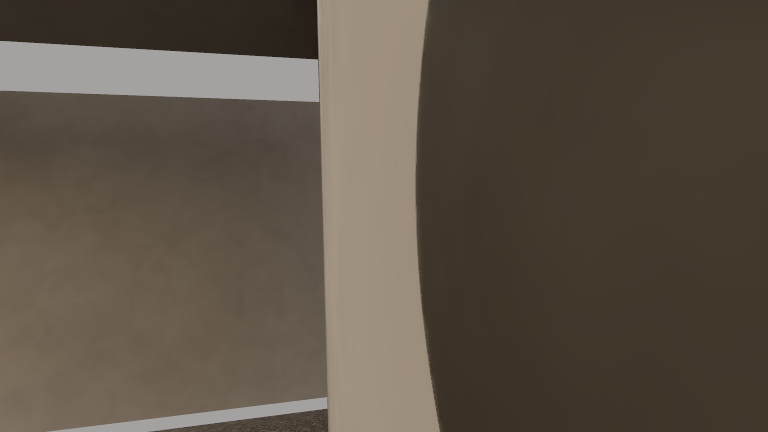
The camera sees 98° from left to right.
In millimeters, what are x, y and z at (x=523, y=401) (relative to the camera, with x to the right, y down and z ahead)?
(148, 197, 355)

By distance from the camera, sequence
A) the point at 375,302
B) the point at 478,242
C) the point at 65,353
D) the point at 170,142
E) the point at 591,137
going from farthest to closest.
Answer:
the point at 170,142
the point at 65,353
the point at 478,242
the point at 591,137
the point at 375,302

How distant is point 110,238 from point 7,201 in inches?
48.84

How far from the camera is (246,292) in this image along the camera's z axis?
13.197 ft

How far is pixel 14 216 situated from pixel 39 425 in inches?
91.09

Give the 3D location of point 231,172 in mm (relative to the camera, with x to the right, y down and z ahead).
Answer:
(-2041, -582, 4470)

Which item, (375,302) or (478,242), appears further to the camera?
(478,242)

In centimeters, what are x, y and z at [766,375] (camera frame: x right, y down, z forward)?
(18.2, 7.6, 15.9)

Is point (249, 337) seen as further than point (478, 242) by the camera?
Yes

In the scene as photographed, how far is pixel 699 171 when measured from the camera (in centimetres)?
18.4

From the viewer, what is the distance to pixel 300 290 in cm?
413.2

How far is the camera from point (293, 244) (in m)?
4.30

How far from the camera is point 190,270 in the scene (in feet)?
13.12

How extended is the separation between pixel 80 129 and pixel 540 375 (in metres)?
5.85

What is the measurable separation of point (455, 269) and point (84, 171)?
532.7 cm

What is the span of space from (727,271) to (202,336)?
4.47m

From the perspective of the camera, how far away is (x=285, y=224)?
436.6 centimetres

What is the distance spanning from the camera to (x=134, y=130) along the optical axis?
4.43m

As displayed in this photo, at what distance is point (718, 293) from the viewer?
17.7 cm

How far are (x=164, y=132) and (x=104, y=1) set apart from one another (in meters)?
1.58

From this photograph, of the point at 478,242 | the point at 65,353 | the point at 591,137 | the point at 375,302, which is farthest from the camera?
the point at 65,353

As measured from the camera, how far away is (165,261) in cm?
398.4
